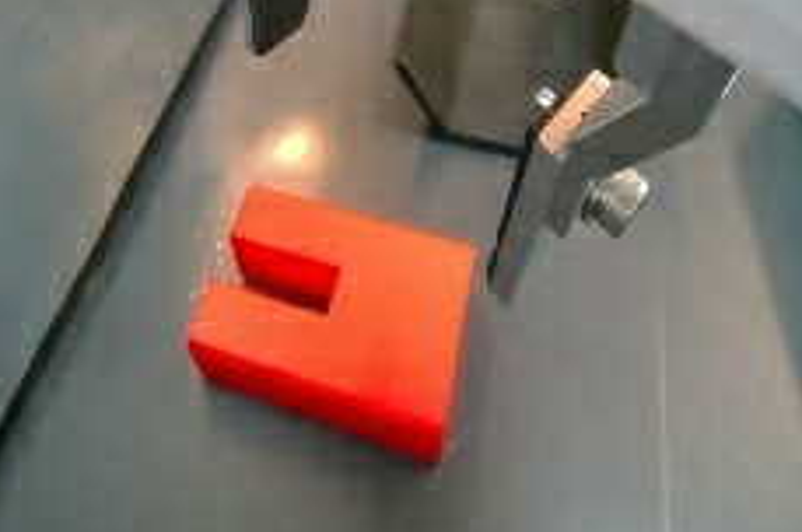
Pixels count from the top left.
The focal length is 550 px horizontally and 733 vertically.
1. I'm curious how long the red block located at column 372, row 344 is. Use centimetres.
9.7 centimetres
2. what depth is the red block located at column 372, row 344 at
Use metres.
0.204 metres
